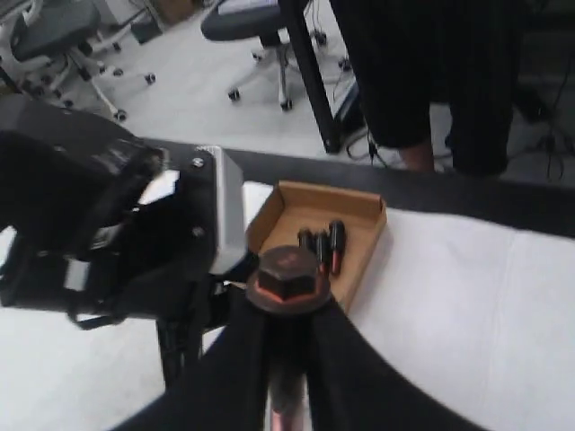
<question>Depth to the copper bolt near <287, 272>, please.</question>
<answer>10.2 cm</answer>
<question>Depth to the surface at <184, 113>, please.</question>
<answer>239.0 cm</answer>
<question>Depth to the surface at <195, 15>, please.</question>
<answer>336.7 cm</answer>
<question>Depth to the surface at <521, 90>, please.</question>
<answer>162.6 cm</answer>
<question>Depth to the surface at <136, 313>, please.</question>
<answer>26.0 cm</answer>
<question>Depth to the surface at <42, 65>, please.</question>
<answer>241.1 cm</answer>
